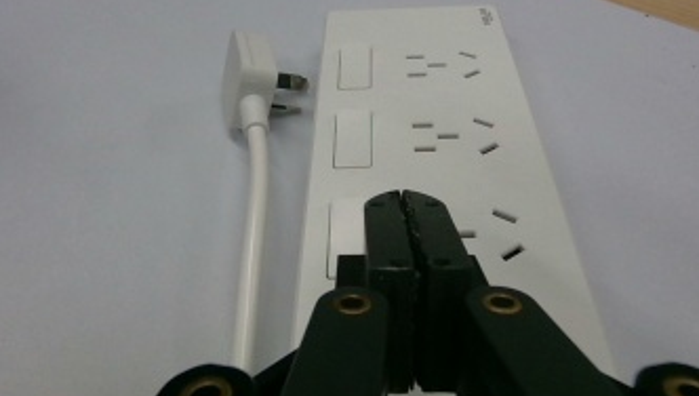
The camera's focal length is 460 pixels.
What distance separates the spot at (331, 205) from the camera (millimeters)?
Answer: Roughly 151 millimeters.
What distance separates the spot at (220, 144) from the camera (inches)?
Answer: Roughly 8.3 inches.
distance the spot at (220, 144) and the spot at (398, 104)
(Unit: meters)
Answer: Roughly 0.085 meters.
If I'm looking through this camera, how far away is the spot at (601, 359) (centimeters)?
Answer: Roughly 11.1 centimeters.
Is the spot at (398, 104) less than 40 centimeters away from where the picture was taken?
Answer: Yes.
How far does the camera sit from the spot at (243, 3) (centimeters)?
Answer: Roughly 29.0 centimeters.
